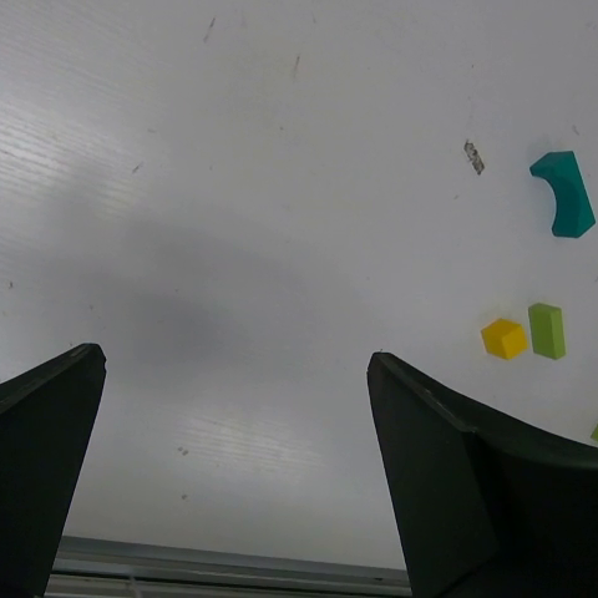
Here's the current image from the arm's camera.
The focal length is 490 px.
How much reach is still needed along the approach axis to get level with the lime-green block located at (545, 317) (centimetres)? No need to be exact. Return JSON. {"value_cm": 20}
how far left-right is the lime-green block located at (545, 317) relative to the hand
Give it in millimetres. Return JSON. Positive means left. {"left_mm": -277}
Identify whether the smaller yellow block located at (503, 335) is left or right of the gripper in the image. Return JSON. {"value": "right"}
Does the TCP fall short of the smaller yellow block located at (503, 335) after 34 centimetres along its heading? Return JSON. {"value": false}
